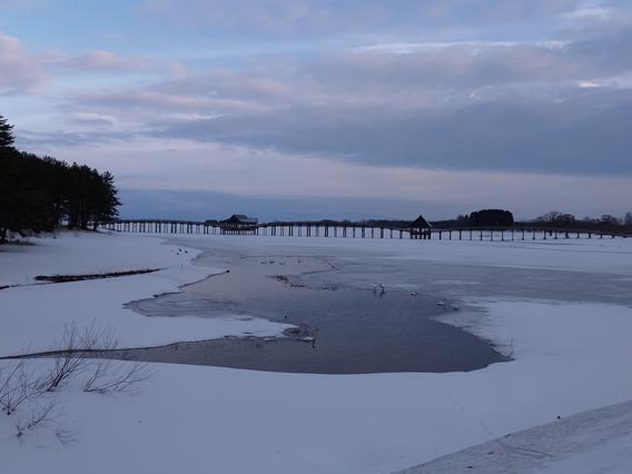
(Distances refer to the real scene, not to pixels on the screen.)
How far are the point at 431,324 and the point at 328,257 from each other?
98.4 feet

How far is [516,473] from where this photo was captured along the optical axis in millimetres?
5215

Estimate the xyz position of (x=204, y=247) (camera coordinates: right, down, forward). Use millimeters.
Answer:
(-10508, 1006, 58186)

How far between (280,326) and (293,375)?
16.9 ft

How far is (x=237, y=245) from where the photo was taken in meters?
64.7

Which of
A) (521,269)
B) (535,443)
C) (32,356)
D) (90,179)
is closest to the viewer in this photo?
(535,443)

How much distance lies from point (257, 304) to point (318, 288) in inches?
194

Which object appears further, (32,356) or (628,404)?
(32,356)

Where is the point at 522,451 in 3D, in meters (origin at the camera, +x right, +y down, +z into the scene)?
(2.03, 2.11, 6.02)

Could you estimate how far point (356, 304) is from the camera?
62.7 ft

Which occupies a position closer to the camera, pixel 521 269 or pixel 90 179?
pixel 521 269

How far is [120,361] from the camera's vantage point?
10.1 m

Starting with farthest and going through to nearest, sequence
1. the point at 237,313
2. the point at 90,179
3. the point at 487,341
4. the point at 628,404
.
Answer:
the point at 90,179 → the point at 237,313 → the point at 487,341 → the point at 628,404

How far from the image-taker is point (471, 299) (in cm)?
2020

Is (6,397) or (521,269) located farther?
(521,269)

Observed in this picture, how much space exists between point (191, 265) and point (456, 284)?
48.2 feet

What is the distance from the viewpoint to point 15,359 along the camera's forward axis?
1000 cm

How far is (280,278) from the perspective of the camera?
91.6 feet

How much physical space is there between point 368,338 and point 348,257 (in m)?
31.9

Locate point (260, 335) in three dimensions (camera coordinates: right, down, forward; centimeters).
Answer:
(-122, 218, 1367)

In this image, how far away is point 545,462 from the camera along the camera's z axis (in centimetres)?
543

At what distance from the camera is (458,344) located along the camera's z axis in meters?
13.1

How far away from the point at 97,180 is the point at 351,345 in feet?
238
